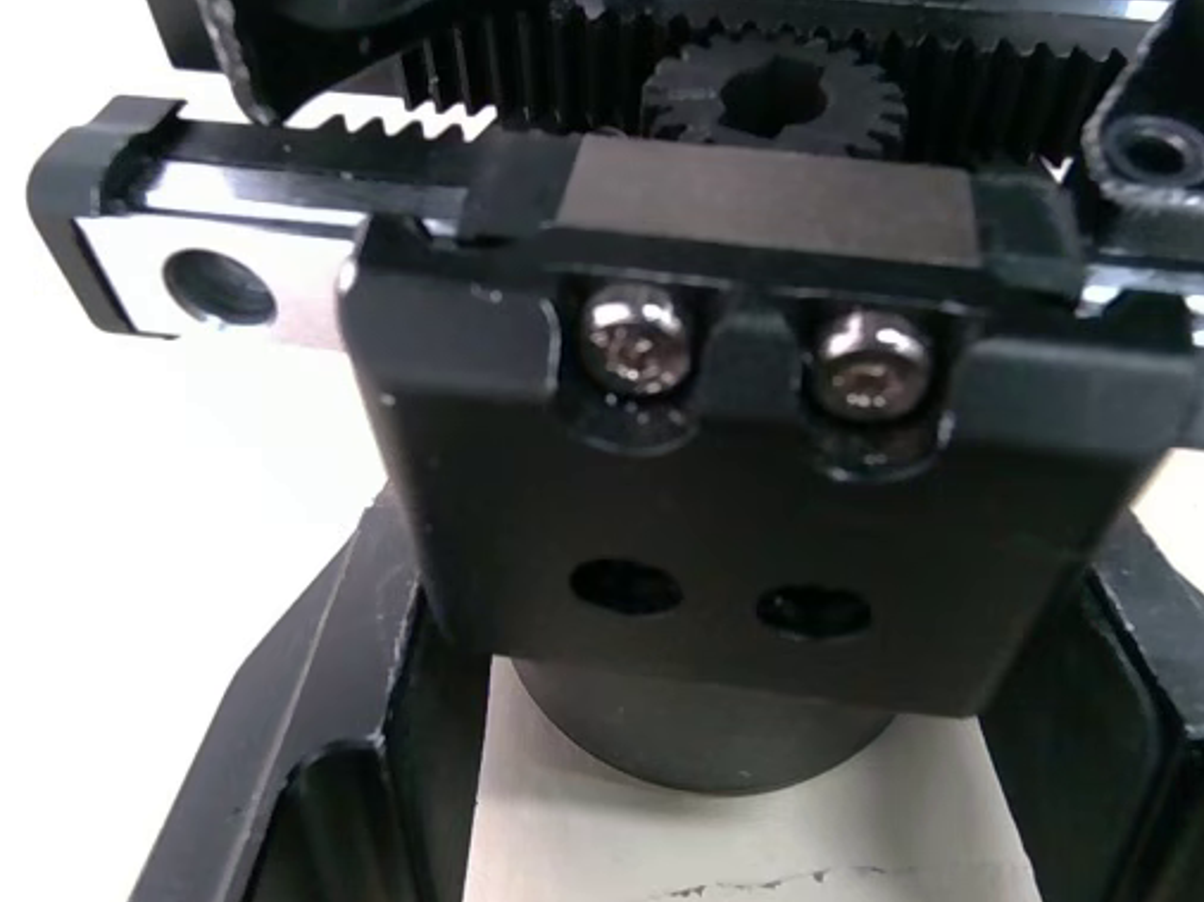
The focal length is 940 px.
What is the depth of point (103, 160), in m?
0.06
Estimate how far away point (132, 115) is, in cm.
5.8
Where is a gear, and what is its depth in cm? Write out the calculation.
Position in the image: (750, 89)
Edge pixels: (649, 81), (905, 104)
Span in pixels = sqrt((905 - 649)^2 + (104 - 81)^2) = 257 px
Physical span ≈ 1.6 cm
Depth = focal length * physical span / span in pixels = 940 * 1.6 / 257 = 5.9 cm
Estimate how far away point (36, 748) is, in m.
0.09
